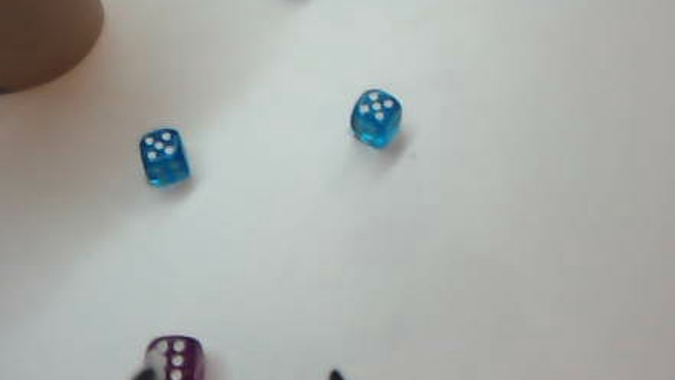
Suppose the image were accidentally flipped horizontally. Would the blue dice near (x=377, y=114) then show up to the right or left of the tiny purple die near (x=176, y=356)?

left

In image coordinates where y increases downward, which object has the smaller y value: the tiny purple die near (x=176, y=356) or the blue dice near (x=377, y=114)?

the blue dice

Imagine a barrier running down the right edge of the frame. Which would be nearer to it sideways, the tiny purple die near (x=176, y=356) or the blue dice near (x=377, y=114)?

the blue dice

A caption banner slides in from one edge of the photo. From which edge, top or bottom, must it come to cover the blue dice near (x=377, y=114) before the tiny purple die near (x=176, y=356)?

top

